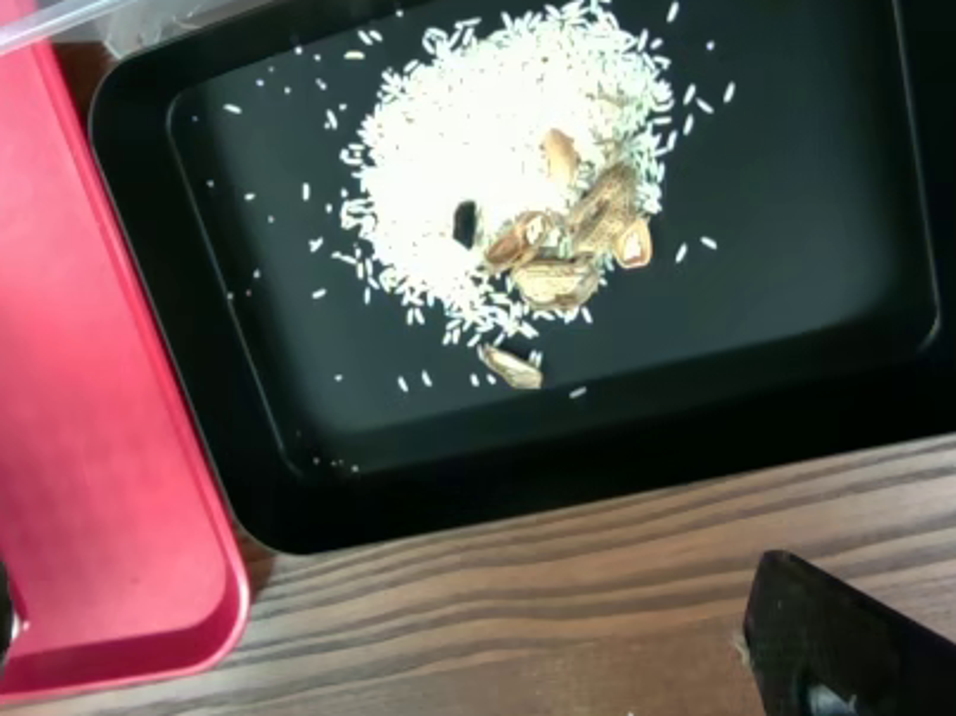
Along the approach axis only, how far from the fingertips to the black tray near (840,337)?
About 17.1 centimeters.
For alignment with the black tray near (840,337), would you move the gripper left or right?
Right.
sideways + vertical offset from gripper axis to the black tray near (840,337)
16.3 centimeters right, then 5.2 centimeters down.
